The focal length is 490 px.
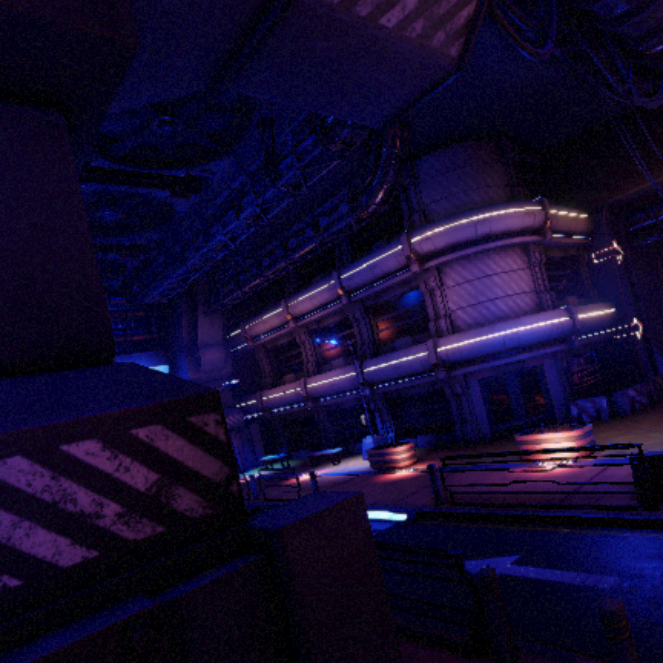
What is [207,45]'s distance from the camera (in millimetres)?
5685

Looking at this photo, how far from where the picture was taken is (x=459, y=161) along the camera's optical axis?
2063cm

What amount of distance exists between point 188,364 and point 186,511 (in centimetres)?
2921

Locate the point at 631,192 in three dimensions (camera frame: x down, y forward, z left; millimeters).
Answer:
(-6364, 21883, -13894)

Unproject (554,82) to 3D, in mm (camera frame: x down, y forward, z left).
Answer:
(-9117, 18021, -8284)

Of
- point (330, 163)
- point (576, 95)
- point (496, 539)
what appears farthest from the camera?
point (576, 95)

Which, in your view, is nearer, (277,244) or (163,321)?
(277,244)

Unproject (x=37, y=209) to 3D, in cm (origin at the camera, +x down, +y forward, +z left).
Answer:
(-81, 362, 197)

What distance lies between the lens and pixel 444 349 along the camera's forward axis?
19.9 metres

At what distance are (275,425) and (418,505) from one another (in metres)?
20.4

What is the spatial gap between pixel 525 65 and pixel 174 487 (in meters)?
18.3

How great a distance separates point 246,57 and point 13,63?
295 cm

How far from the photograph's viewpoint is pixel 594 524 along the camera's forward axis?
868 cm

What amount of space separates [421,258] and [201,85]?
613 inches

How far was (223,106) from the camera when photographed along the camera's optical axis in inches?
581

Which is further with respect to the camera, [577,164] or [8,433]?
[577,164]

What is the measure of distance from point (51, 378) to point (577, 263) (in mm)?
24850

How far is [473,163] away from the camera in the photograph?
2057 cm

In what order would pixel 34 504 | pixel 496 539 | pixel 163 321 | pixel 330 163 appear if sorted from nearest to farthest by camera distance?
pixel 34 504
pixel 496 539
pixel 330 163
pixel 163 321

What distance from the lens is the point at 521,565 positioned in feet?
26.0

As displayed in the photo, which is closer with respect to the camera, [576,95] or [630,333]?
[576,95]

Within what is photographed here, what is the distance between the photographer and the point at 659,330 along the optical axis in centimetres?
2573

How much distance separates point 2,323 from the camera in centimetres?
332
